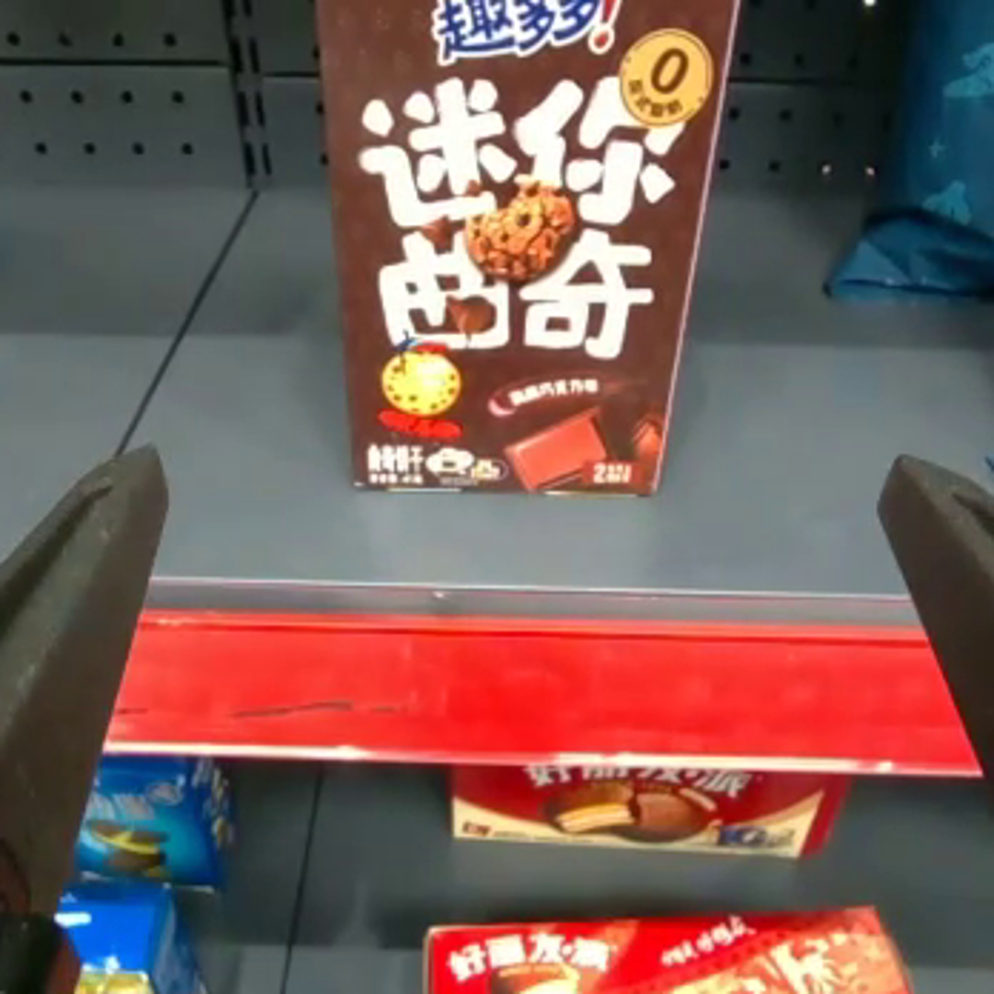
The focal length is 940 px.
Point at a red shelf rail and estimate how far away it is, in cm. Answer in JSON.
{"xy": [255, 684], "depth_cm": 25.3}
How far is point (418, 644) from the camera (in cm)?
24.5
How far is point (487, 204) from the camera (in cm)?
23.9
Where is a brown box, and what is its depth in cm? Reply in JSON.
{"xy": [521, 107], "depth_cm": 22.4}
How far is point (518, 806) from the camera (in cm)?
62.0
